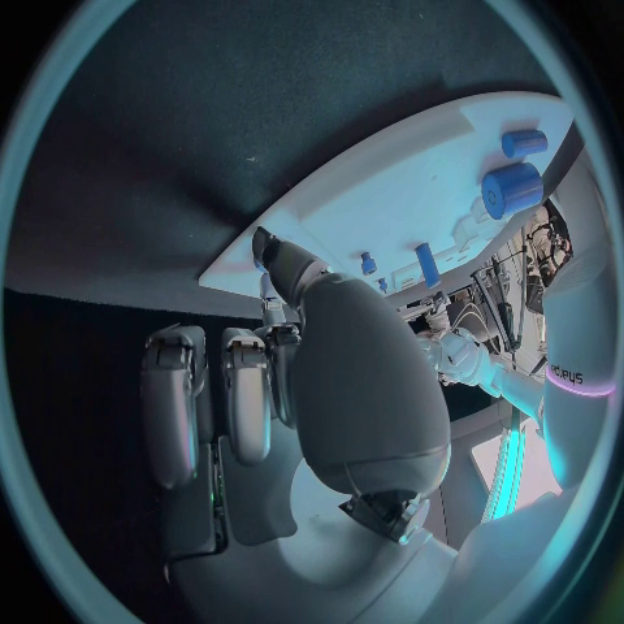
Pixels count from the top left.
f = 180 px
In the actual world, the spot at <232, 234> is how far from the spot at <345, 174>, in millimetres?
86 millimetres
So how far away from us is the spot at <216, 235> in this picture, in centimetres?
11.4 centimetres
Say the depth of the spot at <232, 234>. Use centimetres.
11.9 centimetres
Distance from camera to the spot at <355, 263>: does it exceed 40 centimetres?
no
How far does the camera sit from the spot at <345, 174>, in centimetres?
8.3 centimetres
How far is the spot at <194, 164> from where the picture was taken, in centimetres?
6.5 centimetres
